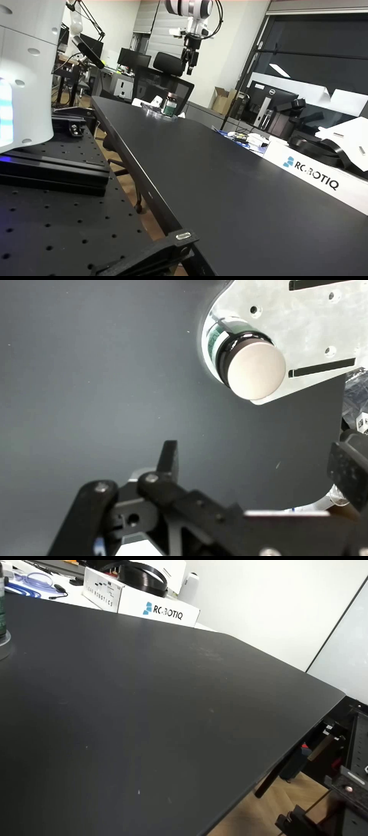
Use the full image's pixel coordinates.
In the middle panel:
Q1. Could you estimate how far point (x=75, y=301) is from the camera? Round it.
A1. 34 cm

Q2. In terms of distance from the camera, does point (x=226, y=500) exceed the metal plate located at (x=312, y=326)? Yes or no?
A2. Yes

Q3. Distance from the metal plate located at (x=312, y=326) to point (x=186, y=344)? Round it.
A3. 16 cm

